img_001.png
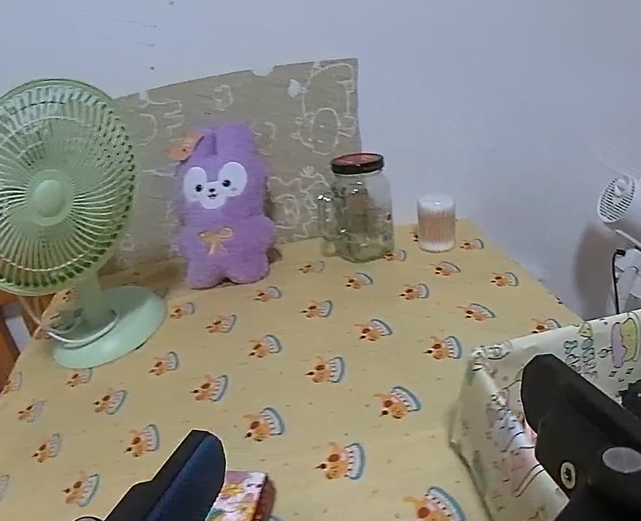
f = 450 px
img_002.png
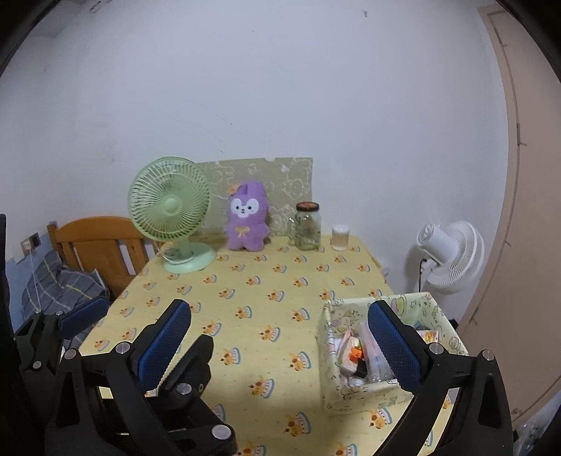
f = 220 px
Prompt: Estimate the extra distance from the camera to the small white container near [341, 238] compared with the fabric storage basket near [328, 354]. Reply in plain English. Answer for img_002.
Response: Roughly 427 millimeters.

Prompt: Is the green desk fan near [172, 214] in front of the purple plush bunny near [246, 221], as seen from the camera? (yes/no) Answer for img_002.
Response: yes

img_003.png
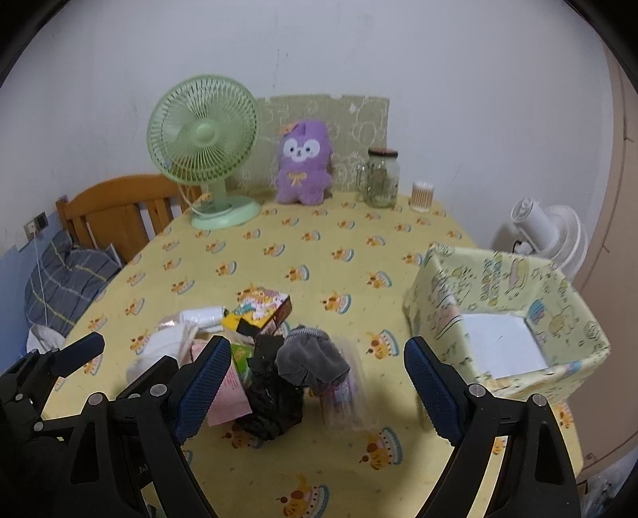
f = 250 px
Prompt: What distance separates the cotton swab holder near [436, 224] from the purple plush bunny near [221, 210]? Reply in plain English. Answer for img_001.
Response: roughly 298 millimeters

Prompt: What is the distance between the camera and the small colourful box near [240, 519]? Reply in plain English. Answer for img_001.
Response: Its depth is about 255 millimeters.

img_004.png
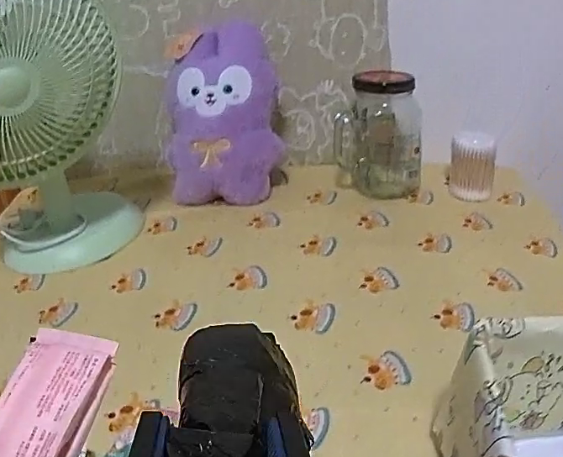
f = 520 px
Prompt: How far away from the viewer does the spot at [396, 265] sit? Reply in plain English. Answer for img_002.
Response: Somewhere near 836 millimeters.

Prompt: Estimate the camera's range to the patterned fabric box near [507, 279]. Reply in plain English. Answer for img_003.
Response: It's roughly 224 millimeters from the lens.

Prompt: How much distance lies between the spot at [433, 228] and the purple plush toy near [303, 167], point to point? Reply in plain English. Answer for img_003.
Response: Roughly 326 millimeters in a straight line.

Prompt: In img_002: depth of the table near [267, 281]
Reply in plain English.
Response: Approximately 538 millimeters.

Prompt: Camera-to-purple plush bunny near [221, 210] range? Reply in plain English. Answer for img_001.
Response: It's about 588 millimeters away.

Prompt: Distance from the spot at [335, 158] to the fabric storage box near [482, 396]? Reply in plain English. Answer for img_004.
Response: They're about 531 millimeters apart.

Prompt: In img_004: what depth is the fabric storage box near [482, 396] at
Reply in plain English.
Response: Around 207 millimeters.

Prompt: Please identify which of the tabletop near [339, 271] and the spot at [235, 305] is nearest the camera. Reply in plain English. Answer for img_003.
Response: It's the spot at [235, 305].

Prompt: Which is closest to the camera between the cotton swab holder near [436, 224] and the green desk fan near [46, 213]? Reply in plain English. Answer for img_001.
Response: The green desk fan sits closer.

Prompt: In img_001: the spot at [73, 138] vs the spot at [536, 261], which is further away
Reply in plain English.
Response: Farther: the spot at [536, 261]

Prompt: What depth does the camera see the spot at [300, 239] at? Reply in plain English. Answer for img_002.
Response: Its depth is about 677 millimeters.

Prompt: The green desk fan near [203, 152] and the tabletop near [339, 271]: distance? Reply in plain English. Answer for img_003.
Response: I get 316 millimeters.

